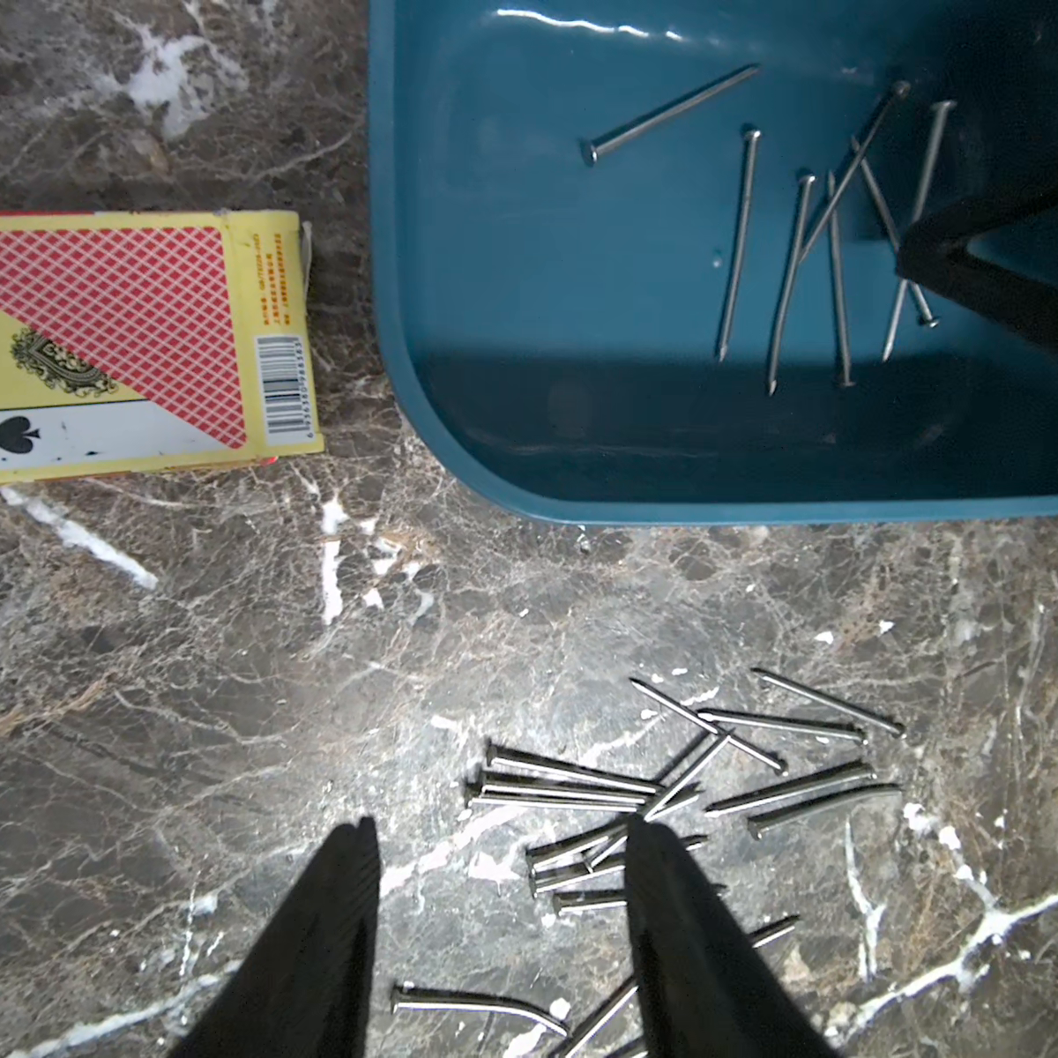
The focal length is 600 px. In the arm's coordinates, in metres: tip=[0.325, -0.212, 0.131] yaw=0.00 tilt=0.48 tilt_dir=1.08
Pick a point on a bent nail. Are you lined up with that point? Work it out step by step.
Bent nail: at (471, 1002)
Going straight down, the gripper lands at: (429, 653)
Error right in the image ~ 0.014 m
Error up in the image ~ -0.124 m
Image right, in the arm's axes = (cos(yaw), sin(yaw)) = (cos(0.00), sin(0.00)) = (1.000, 0.000)
Image up, in the arm's axes = (-sin(yaw), cos(yaw)) = (0.000, 1.000)
Move = error right * image right + error up * image up = 0.014 * (1.000, 0.000) + (-0.124) * (0.000, 1.000) = (0.014, -0.124) m
Goal = tip + move = (0.325, -0.212) + (0.014, -0.124) = (0.339, -0.336) m
Length of the move = sqrt(0.014**2 + (-0.124)**2) = 0.125 m
Lined up (within 0.02 m)? 0.125 >= 0.02, so no
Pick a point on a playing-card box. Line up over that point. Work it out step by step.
Playing-card box: at (78, 340)
Going straight down, the gripper lands at: (429, 653)
Error right in the image ~ -0.095 m
Error up in the image ~ 0.091 m
Image right, in the arm's axes = (cos(yaw), sin(yaw)) = (cos(0.00), sin(0.00)) = (1.000, 0.000)
Image up, in the arm's axes = (-sin(yaw), cos(yaw)) = (0.000, 1.000)
Move = error right * image right + error up * image up = -0.095 * (1.000, 0.000) + 0.091 * (0.000, 1.000) = (-0.095, 0.091) m
Goal = tip + move = (0.325, -0.212) + (-0.095, 0.091) = (0.230, -0.121) m
Length of the move = sqrt((-0.095)**2 + 0.091**2) = 0.132 m
Already lined up (within 0.02 m)? 0.132 >= 0.02, so no
